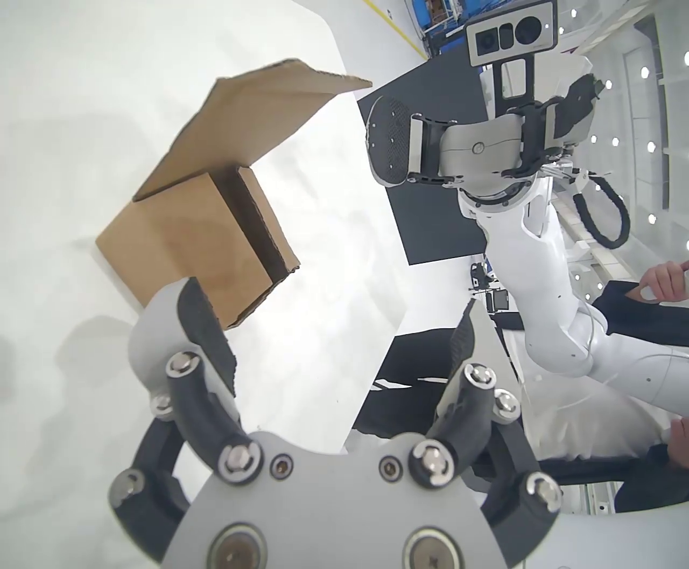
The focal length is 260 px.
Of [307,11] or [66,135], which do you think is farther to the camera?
[307,11]

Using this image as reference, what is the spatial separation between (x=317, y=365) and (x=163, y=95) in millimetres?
314

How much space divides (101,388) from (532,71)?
39.7 centimetres

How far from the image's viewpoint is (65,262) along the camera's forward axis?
0.15 metres

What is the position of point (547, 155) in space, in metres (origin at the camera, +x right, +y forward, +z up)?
(0.139, 0.160, 0.087)

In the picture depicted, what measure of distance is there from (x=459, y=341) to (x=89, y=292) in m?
0.22

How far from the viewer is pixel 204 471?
0.20m

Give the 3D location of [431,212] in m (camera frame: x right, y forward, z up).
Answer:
(0.401, 1.077, 0.321)

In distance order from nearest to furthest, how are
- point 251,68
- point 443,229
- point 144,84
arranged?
1. point 144,84
2. point 251,68
3. point 443,229

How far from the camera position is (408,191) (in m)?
1.08

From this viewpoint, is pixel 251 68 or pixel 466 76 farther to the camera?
pixel 466 76

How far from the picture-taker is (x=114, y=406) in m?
0.16

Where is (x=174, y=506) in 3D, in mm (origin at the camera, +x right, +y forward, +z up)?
(-41, 61, -55)

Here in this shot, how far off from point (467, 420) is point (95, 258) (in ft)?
0.73

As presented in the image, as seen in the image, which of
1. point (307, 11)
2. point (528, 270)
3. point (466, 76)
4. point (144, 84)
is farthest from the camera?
point (466, 76)

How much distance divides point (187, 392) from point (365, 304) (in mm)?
383

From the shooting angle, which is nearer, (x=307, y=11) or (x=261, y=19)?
(x=261, y=19)

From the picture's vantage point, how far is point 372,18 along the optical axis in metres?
2.75

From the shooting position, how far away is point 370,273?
47.2cm

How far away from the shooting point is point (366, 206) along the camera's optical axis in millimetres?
488

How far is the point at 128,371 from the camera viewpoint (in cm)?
16.9

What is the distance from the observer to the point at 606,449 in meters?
0.42

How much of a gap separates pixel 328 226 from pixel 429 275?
3.22 metres
